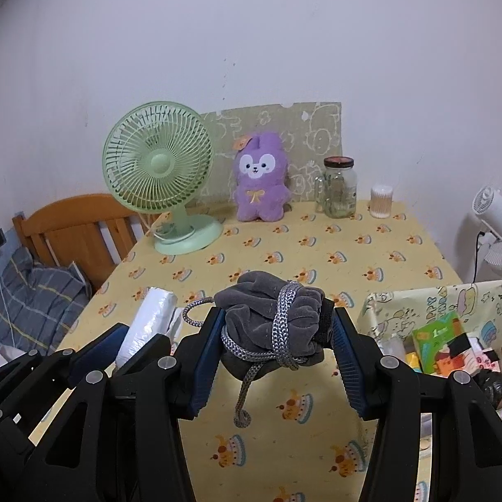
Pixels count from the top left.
In this photo, of the green desk fan and the purple plush toy, the more distant one is the purple plush toy.
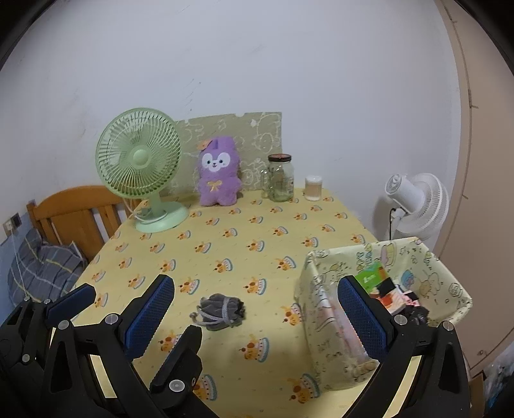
In this photo, of the patterned fabric bin and the purple plush, the more distant one is the purple plush.
